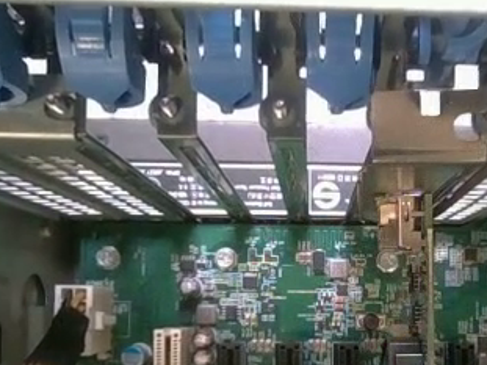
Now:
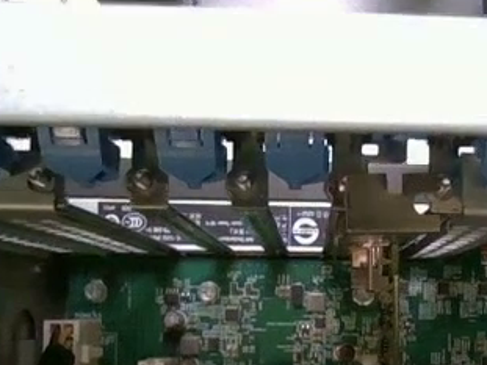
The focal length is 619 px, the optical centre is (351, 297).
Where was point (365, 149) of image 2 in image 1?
[410, 75]
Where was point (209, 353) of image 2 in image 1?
[226, 322]
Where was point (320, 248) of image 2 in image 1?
[342, 212]
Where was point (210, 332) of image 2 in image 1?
[228, 301]
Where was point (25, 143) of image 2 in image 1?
[42, 64]
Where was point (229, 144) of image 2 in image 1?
[264, 67]
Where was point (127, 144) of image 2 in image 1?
[153, 67]
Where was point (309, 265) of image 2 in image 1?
[330, 231]
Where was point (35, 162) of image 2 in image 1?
[53, 86]
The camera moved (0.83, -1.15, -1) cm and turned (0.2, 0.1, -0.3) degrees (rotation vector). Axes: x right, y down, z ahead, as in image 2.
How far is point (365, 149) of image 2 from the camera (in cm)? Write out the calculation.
In image 1: (410, 75)
Lens distortion: small
With the camera's turn undone = (410, 75) rotated by (-0.2, -0.1, 0.3) degrees = (410, 78)
Shift in y = 78 - 149 = -71 px
Pixels from centre = 78 - 297 = -219 px
Depth = (focal length * move down - pixels from centre * move ahead) / shift = (619 * (-1.15) - (-219) * (-1)) / (-71) = (-711.85 - 219) / (-71) = -930.85 / (-71) = 13.1 cm
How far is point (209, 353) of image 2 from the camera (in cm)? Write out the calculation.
In image 1: (226, 322)
Lens distortion: small
With the camera's turn undone = (226, 322) rotated by (-0.2, -0.1, 0.3) degrees = (225, 324)
Shift in y = 324 - 353 = -29 px
Pixels from centre = 324 - 297 = 27 px
Depth = (focal length * move down - pixels from centre * move ahead) / shift = (619 * (-1.15) - 27 * (-1)) / (-29) = (-711.85 - (-27)) / (-29) = -684.85 / (-29) = 23.6 cm
